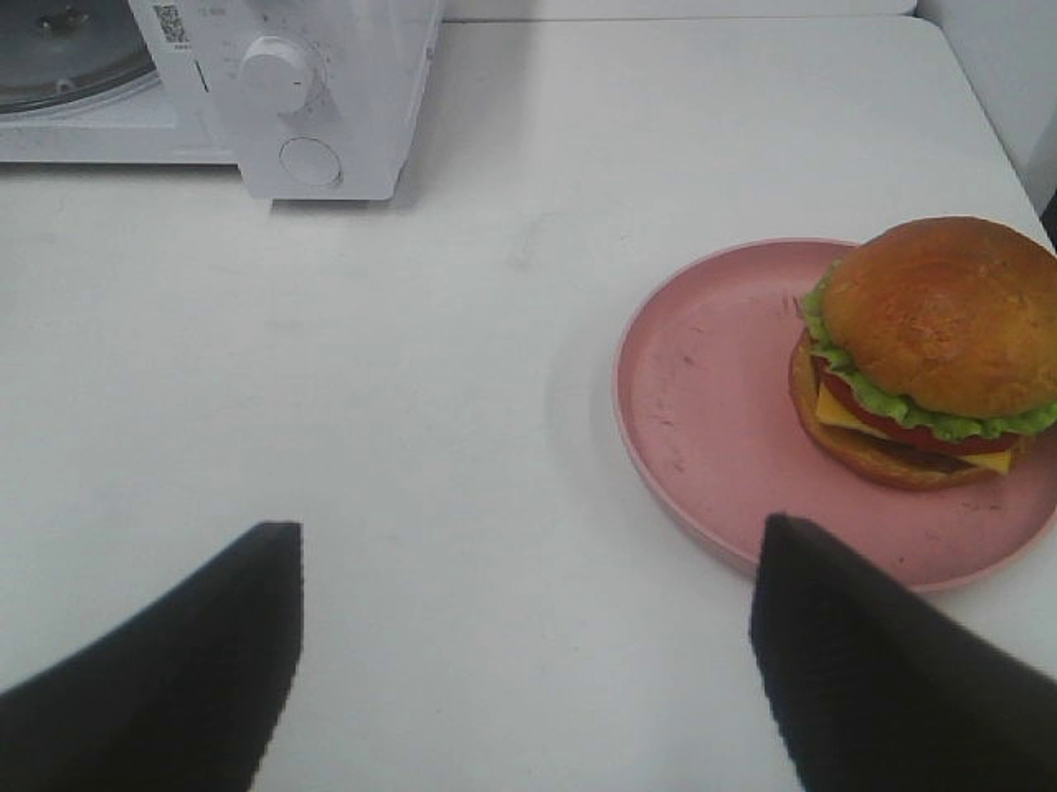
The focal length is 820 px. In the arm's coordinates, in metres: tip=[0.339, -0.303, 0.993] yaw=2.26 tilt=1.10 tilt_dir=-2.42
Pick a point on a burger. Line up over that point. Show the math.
Burger: at (929, 345)
Where the gripper would land: below the image
Error right in the image ≈ 0.155 m
Error up in the image ≈ 0.165 m
Image right, in the arm's axes = (cos(yaw), sin(yaw)) = (cos(2.26), sin(2.26)) = (-0.636, 0.772)
Image up, in the arm's axes = (-sin(yaw), cos(yaw)) = (-0.772, -0.636)
Move = error right × image right + error up × image up = 0.155 × (-0.636, 0.772) + 0.165 × (-0.772, -0.636) = (-0.226, 0.015) m
New position = tip + move = (0.339, -0.303) + (-0.226, 0.015) = (0.113, -0.288) m
Distance to move = √((-0.226)² + 0.015²) = 0.226 m
Lined up before moving (within 0.02 m)? 0.226 ≥ 0.02, so no
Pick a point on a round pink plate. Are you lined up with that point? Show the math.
Round pink plate: at (710, 413)
Where the gripper would land: below the image
Error right in the image ≈ 0.087 m
Error up in the image ≈ 0.202 m
Image right, in the arm's axes = (cos(yaw), sin(yaw)) = (cos(2.26), sin(2.26)) = (-0.636, 0.772)
Image up, in the arm's axes = (-sin(yaw), cos(yaw)) = (-0.772, -0.636)
Move = error right × image right + error up × image up = 0.087 × (-0.636, 0.772) + 0.202 × (-0.772, -0.636) = (-0.211, -0.061) m
New position = tip + move = (0.339, -0.303) + (-0.211, -0.061) = (0.128, -0.364) m
Distance to move = √((-0.211)² + (-0.061)²) = 0.220 m
Lined up (within 0.02 m)? 0.220 ≥ 0.02, so no
